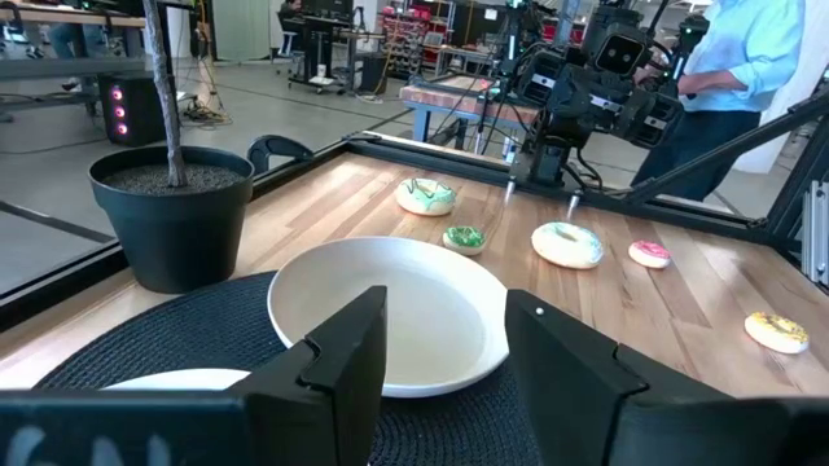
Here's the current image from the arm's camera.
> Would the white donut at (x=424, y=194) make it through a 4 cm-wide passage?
no
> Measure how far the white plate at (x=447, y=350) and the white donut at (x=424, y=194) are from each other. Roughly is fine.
30 cm
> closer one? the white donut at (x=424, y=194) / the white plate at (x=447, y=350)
the white plate
